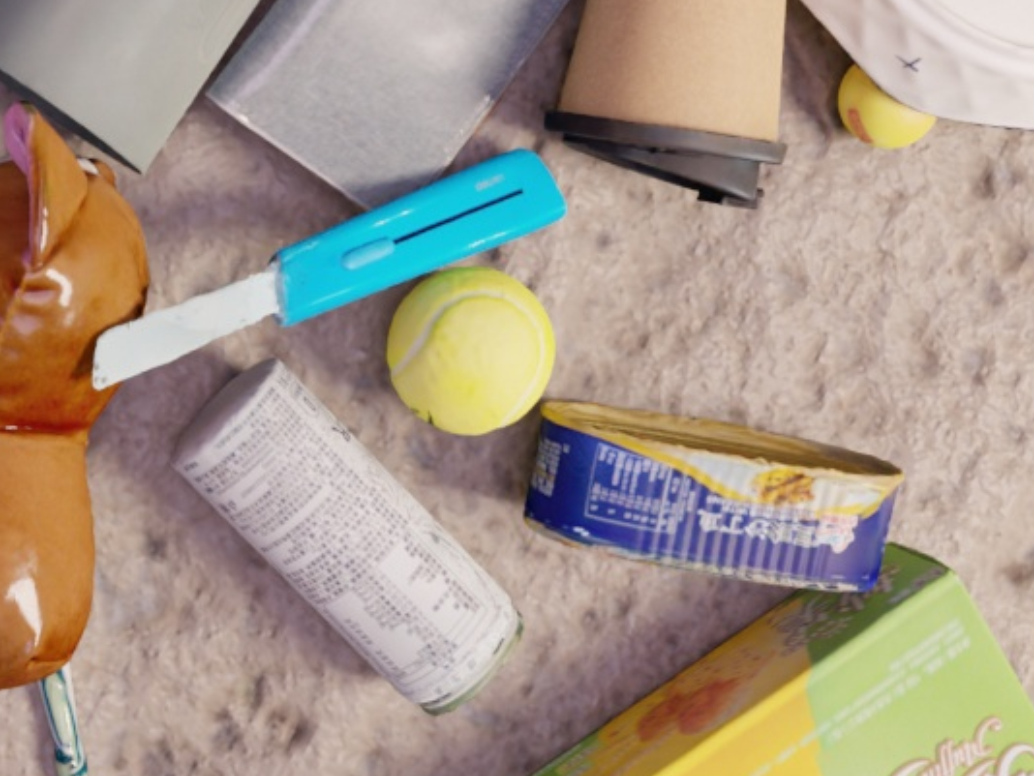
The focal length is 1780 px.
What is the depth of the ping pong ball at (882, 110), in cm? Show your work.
Edges: (840, 79), (925, 136)
Real size ~ 4.2 cm
Size in the image = sqrt((925 - 840)**2 + (136 - 79)**2) = 102 px
Depth = focal length * real size / size in the image = 1780 * 4.2 / 102 = 73.3 cm
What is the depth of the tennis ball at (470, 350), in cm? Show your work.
Edges: (470, 265), (470, 436)
Real size ~ 6.6 cm
Size in the image = 436 - 265 = 171 px
Depth = focal length * real size / size in the image = 1780 * 6.6 / 171 = 68.7 cm
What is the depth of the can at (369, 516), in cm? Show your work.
Edges: (210, 400), (485, 682)
Real size ~ 15.3 cm
Size in the image = sqrt((485 - 210)**2 + (682 - 400)**2) = 394 px
Depth = focal length * real size / size in the image = 1780 * 15.3 / 394 = 69.1 cm
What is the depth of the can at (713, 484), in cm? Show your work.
Edges: (531, 465), (889, 531)
Real size ~ 14.5 cm
Size in the image = sqrt((889 - 531)**2 + (531 - 465)**2) = 364 px
Depth = focal length * real size / size in the image = 1780 * 14.5 / 364 = 70.9 cm
